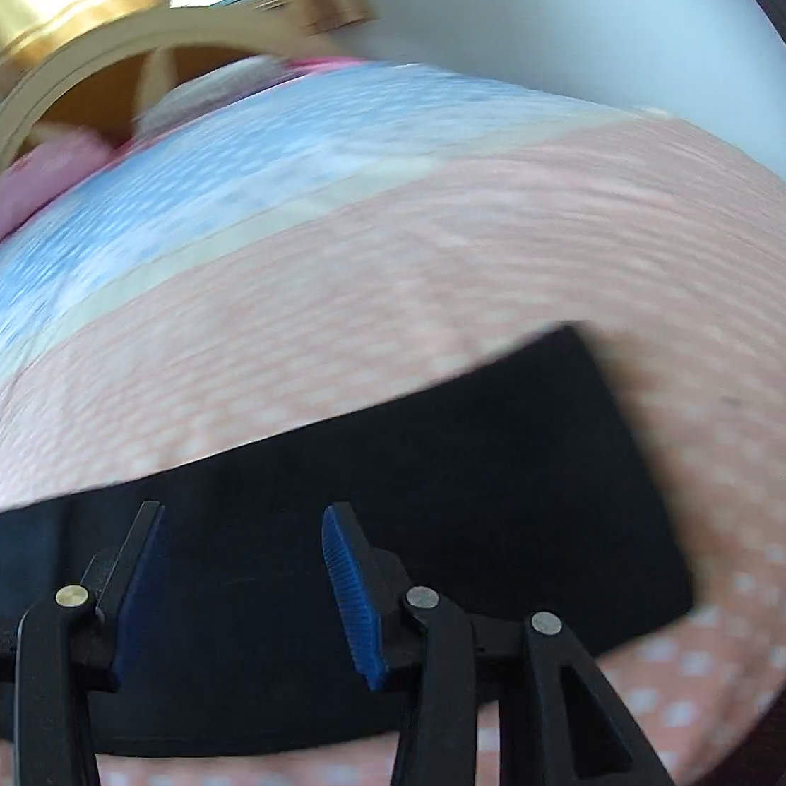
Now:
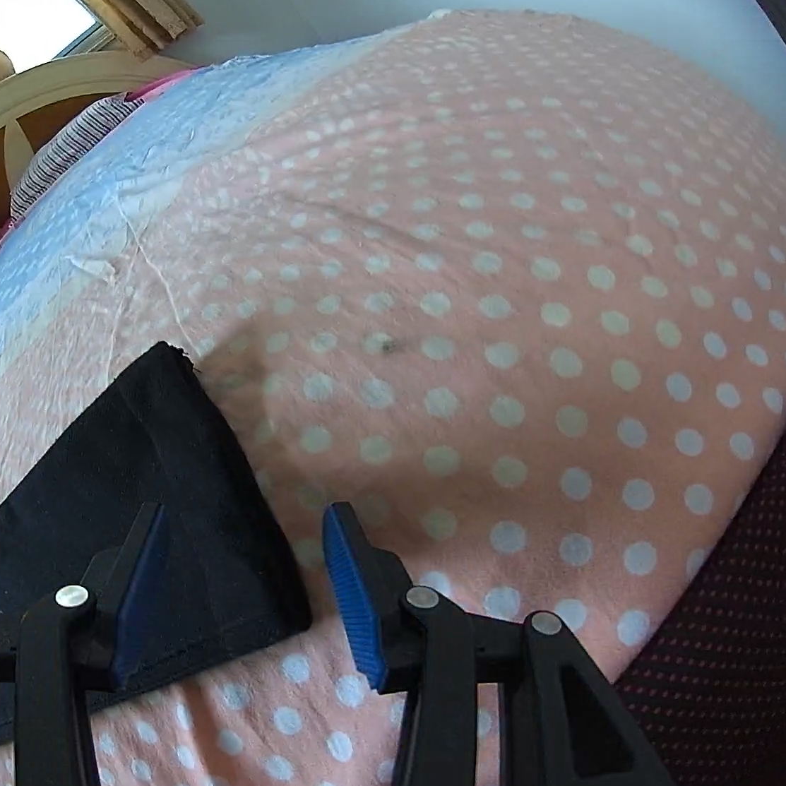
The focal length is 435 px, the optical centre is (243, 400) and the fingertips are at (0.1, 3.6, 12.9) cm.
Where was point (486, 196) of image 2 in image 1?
[768, 316]
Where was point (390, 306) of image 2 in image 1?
[728, 372]
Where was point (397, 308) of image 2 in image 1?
[732, 377]
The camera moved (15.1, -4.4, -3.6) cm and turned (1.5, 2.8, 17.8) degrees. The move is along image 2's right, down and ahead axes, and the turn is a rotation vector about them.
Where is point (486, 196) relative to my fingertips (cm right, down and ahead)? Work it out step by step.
In image 1: (768, 316)
Lens distortion: too large to triangulate
Depth by eye ≈ 14.4 cm
Right of the camera ≈ 10.0 cm
Down from the camera ≈ -8.4 cm
From the fingertips = (right, down, depth) - fingertips = (10.0, -8.4, 14.4) - (0.1, 3.6, 12.9) = (9.9, -12.0, 1.5) cm
Would closing now pinch that exact spot? no
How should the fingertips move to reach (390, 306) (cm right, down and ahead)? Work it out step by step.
In image 1: (728, 372)
Lens distortion: too large to triangulate
Depth by eye ≈ 14.7 cm
Right of the camera ≈ 5.3 cm
Down from the camera ≈ -3.4 cm
From the fingertips = (right, down, depth) - fingertips = (5.3, -3.4, 14.7) - (0.1, 3.6, 12.9) = (5.2, -7.0, 1.8) cm
Would closing now pinch that exact spot? no
